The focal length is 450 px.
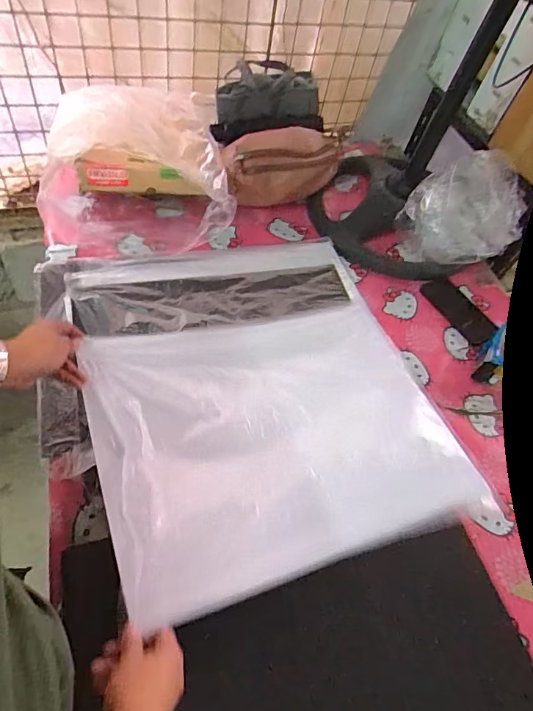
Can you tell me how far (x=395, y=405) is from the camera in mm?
692

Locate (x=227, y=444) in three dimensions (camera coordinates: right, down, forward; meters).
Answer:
(-0.054, 0.123, 0.617)

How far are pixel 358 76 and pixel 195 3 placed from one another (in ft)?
1.32

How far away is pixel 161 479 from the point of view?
0.56 m

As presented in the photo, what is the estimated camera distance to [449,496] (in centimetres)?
61.3

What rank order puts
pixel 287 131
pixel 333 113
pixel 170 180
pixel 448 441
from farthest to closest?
pixel 333 113, pixel 287 131, pixel 170 180, pixel 448 441

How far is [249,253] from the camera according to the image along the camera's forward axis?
0.88m

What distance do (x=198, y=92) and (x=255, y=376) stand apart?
0.69m

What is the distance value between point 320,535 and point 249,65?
95.6cm

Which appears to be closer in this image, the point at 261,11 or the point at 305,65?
the point at 261,11

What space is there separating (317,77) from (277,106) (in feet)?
0.46

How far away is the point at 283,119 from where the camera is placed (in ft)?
3.35

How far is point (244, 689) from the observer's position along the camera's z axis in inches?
20.06

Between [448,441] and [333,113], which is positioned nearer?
[448,441]

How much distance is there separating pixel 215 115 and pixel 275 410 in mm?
713

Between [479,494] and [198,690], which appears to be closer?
[198,690]

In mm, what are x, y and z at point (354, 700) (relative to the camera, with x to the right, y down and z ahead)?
(100, 395, 509)

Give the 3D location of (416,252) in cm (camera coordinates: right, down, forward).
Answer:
(30.8, -21.2, 92.8)

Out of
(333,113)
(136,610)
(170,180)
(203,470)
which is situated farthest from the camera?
(333,113)

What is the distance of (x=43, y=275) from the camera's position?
77.4cm

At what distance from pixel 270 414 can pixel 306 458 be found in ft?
0.28

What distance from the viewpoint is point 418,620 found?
0.54 meters

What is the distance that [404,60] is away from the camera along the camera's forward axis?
1.11 meters
